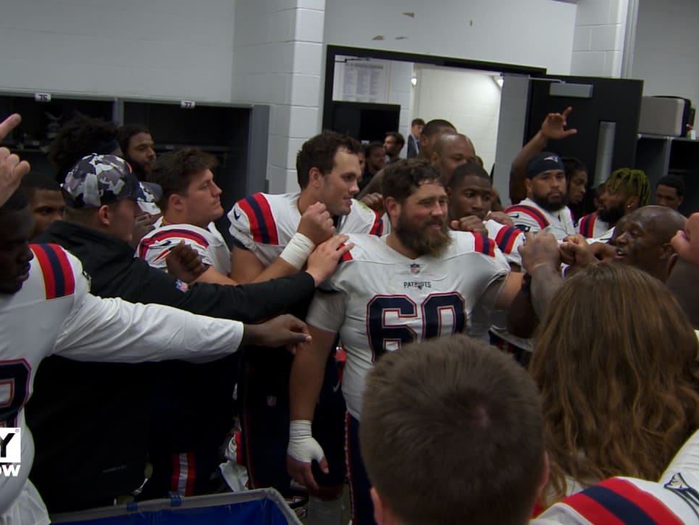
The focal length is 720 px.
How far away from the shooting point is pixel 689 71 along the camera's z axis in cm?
833

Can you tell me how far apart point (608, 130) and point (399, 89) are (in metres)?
2.27

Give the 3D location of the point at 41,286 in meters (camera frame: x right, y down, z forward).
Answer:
(-0.72, 0.06, 1.73)

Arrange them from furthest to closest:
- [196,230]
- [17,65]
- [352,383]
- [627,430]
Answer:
[17,65] > [196,230] > [352,383] > [627,430]

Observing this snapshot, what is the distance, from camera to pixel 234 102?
20.7 feet

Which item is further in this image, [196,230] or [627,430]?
[196,230]

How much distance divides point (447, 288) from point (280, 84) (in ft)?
11.7

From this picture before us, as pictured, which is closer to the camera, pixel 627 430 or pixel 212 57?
pixel 627 430

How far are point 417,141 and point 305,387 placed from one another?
5.92m

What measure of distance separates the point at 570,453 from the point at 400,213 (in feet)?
4.88

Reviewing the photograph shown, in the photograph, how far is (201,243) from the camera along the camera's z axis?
3.00 metres

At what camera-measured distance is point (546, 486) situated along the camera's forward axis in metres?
1.21

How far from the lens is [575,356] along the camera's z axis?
1331mm

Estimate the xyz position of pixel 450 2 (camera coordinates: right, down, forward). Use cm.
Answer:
(95, -243, 675)

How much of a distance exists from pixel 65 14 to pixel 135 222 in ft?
13.2

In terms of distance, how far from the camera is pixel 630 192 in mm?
4850

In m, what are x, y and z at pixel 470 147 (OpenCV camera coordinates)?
(0.79, -0.75, 4.73)

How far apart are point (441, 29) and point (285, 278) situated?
199 inches

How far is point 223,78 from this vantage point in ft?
21.0

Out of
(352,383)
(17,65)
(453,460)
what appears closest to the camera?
(453,460)

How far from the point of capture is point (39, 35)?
18.6 ft

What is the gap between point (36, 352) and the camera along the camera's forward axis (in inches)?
68.2

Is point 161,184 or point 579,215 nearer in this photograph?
point 161,184
